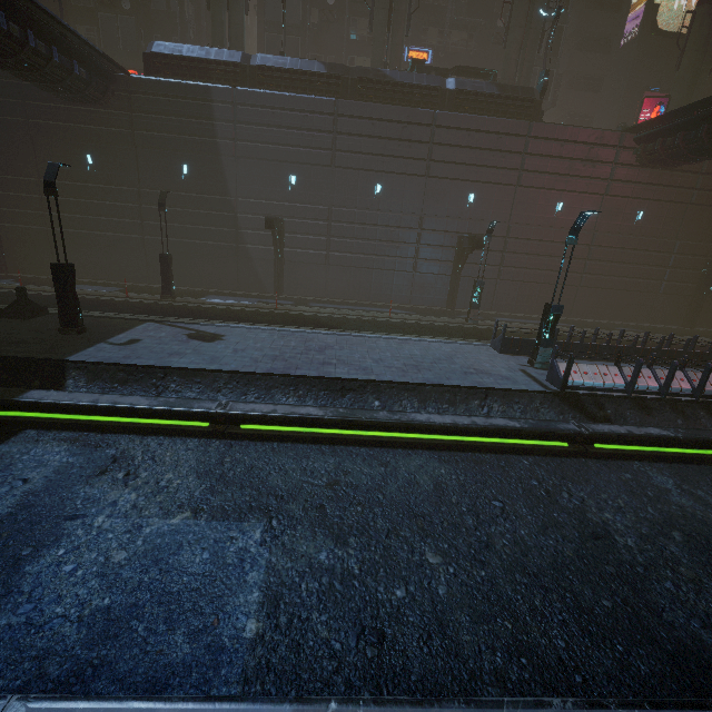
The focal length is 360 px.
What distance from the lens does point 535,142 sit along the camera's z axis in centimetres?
2233

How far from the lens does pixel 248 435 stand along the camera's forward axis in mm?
9375

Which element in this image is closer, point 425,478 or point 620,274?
point 425,478

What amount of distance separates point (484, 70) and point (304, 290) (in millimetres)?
19444

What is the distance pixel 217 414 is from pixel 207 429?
0.52 m

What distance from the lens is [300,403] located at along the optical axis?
1080 centimetres

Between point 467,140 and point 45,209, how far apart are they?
26891mm

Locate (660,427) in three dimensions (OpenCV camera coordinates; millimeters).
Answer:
(9008, 2124, 10539)

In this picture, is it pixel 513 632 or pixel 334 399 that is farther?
pixel 334 399

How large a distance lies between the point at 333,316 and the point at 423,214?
33.6 ft

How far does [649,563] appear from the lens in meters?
6.63

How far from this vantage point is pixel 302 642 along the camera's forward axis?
484 cm

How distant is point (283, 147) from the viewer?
21875mm

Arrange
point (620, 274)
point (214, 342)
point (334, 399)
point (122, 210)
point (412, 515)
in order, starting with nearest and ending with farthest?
point (412, 515) → point (334, 399) → point (214, 342) → point (122, 210) → point (620, 274)

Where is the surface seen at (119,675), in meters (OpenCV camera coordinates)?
(-2.86, 3.87, 4.31)

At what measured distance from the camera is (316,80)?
21344mm

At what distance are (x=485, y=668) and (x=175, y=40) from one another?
42.1m

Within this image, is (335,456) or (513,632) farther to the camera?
(335,456)

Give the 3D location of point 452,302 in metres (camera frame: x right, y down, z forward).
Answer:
(6.68, -3.75, 24.72)

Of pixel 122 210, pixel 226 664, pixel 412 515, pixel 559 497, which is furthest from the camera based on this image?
pixel 122 210

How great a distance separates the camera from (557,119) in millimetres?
35531

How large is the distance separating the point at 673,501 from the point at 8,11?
27.6m

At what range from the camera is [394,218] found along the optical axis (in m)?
23.4
